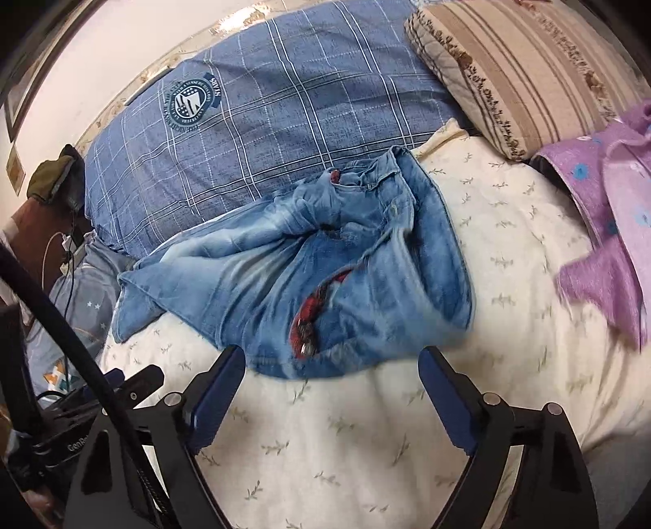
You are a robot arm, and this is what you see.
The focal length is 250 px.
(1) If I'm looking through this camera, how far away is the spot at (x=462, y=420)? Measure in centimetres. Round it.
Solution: 7 centimetres.
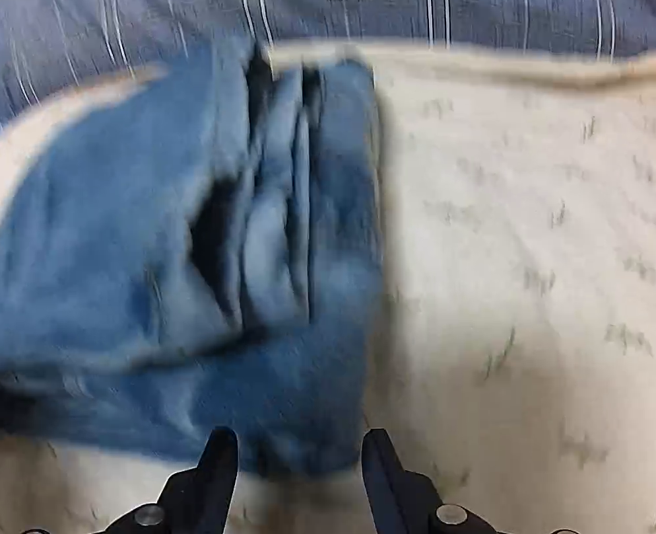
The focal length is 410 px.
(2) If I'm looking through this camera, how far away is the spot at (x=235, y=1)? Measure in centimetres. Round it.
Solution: 31 centimetres.
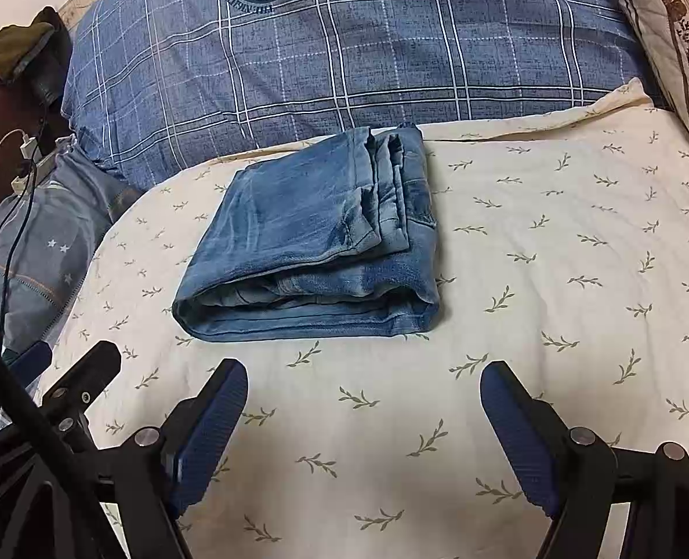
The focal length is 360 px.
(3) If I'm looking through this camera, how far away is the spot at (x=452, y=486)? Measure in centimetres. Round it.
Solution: 17 centimetres.
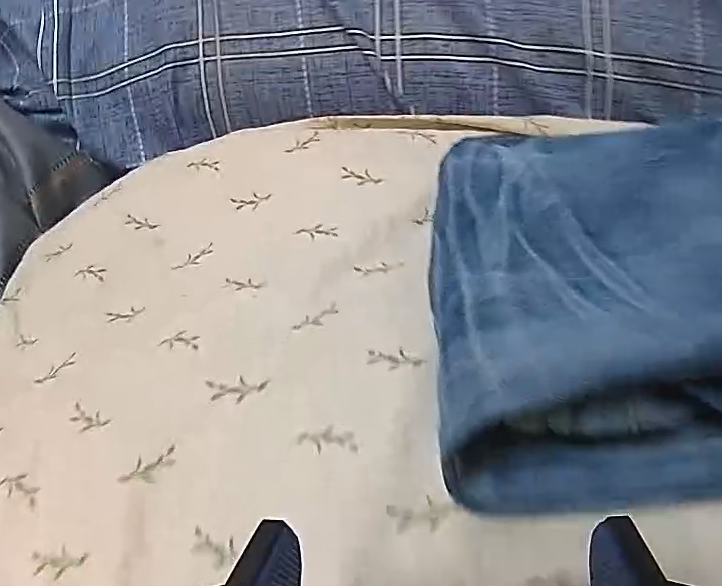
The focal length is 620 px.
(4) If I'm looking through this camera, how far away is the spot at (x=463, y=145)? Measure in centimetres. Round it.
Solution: 31 centimetres.
